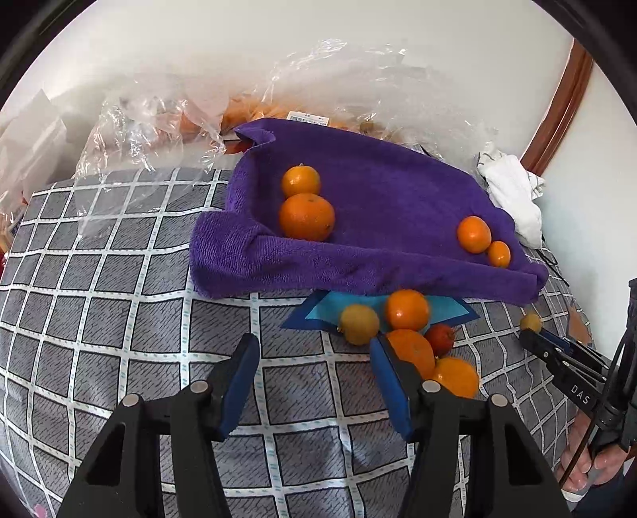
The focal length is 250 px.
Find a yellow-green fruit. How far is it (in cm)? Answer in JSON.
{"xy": [359, 324], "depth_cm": 14.2}
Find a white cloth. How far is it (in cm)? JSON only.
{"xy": [514, 187], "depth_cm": 30.3}
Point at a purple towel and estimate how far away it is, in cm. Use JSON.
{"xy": [399, 202], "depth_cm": 25.5}
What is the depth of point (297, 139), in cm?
25.3
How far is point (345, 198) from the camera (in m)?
0.231
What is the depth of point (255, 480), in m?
0.090
